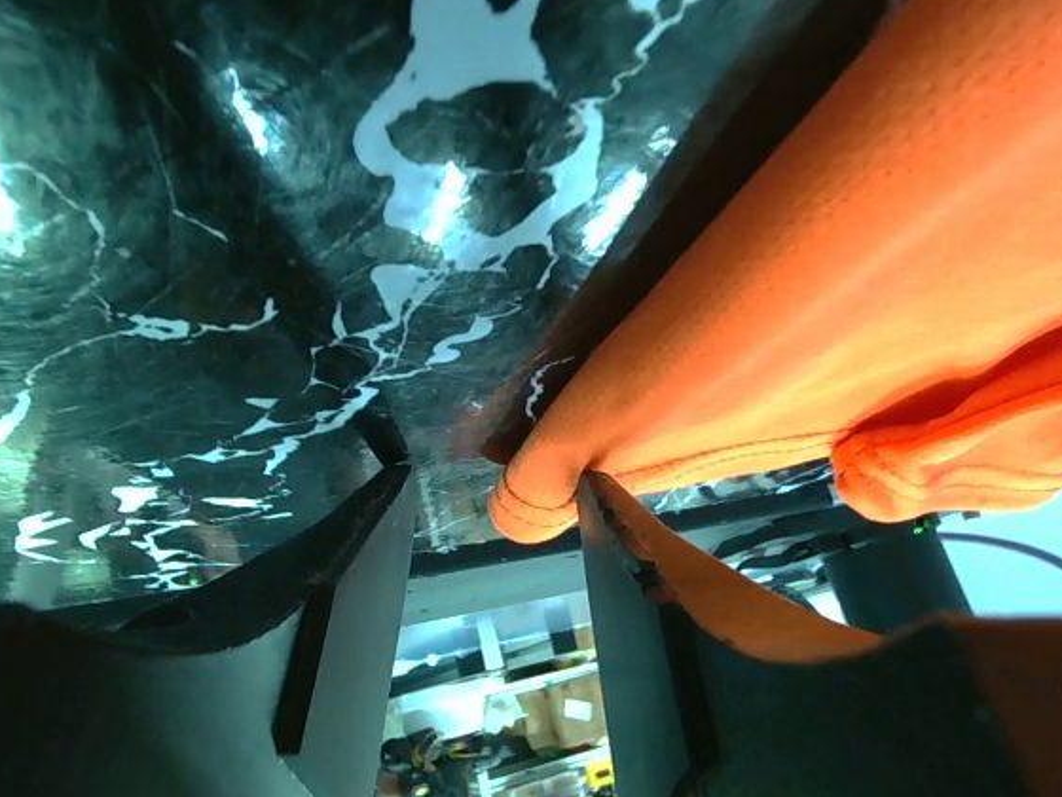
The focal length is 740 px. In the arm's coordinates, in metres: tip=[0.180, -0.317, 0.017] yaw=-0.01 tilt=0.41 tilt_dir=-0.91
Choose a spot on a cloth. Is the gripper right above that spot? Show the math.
Cloth: pixel (888, 312)
Spot straight below the gripper: (491, 476)
Offset right in the picture ≈ 0.062 m
Offset up in the picture ≈ 0.047 m
Picture right, in the arm's axes = (cos(yaw), sin(yaw)) = (cos(-0.01), sin(-0.01)) = (1.000, -0.010)
Picture up, in the arm's axes = (-sin(yaw), cos(yaw)) = (0.010, 1.000)
Move = offset right · picture right + offset up · picture up = 0.062 · (1.000, -0.010) + 0.047 · (0.010, 1.000) = (0.062, 0.046) m
Goal = tip + move = (0.180, -0.317) + (0.062, 0.046) = (0.242, -0.271) m
Distance to move = √(0.062² + 0.046²) = 0.077 m
Lined up (within 0.02 m)? 0.077 ≥ 0.02, so no
